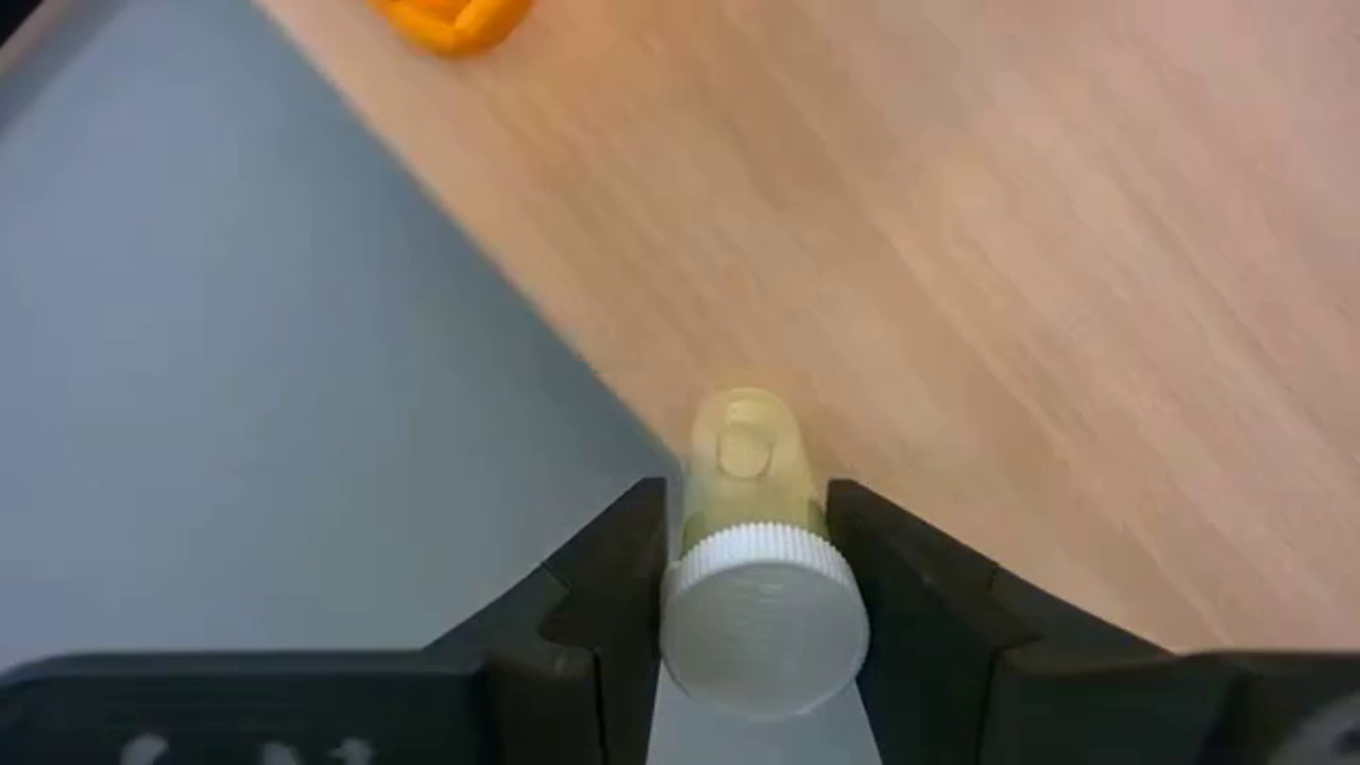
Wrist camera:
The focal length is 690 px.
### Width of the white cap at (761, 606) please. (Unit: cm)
Around 2.4 centimeters.

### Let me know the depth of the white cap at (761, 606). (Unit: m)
Around 0.079 meters.

